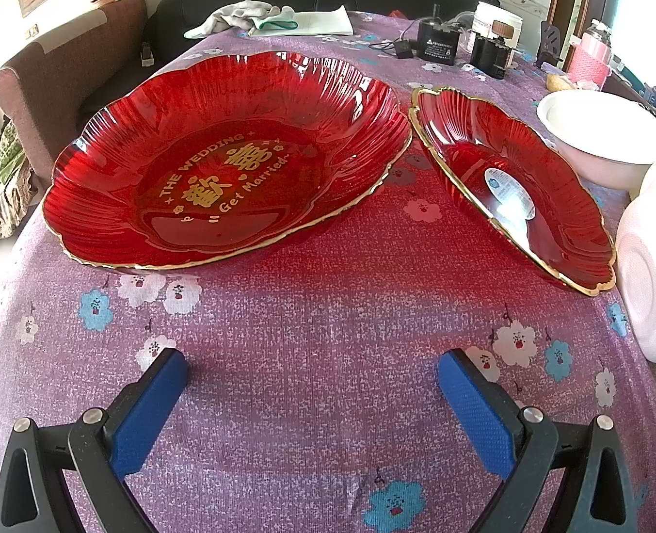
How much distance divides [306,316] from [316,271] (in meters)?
0.023

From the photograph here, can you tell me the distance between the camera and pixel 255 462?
89mm

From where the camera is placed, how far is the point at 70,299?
0.114 m

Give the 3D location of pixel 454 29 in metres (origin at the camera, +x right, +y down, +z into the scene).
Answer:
(0.180, -0.324, 0.286)

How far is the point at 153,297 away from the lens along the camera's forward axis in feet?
0.399

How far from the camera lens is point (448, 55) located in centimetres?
30.7

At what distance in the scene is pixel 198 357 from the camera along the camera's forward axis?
11.0 centimetres

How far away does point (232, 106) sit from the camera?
19.1 cm

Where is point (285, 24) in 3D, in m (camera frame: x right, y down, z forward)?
(-0.066, -0.414, 0.381)

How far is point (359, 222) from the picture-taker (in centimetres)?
15.3

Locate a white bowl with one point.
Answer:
(606,131)

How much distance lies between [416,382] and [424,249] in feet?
0.220

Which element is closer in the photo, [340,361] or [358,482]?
[358,482]

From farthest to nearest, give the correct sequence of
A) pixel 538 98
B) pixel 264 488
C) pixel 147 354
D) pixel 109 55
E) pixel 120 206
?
pixel 109 55
pixel 538 98
pixel 120 206
pixel 147 354
pixel 264 488

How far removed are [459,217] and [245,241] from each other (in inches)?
4.68

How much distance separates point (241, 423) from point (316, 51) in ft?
1.310

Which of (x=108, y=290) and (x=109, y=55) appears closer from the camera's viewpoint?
(x=108, y=290)

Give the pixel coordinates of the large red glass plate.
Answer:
(228, 165)

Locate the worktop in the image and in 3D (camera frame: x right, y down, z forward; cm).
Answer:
[315,325], at (-0.5, 2.4, 12.1)

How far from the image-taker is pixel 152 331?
113 millimetres
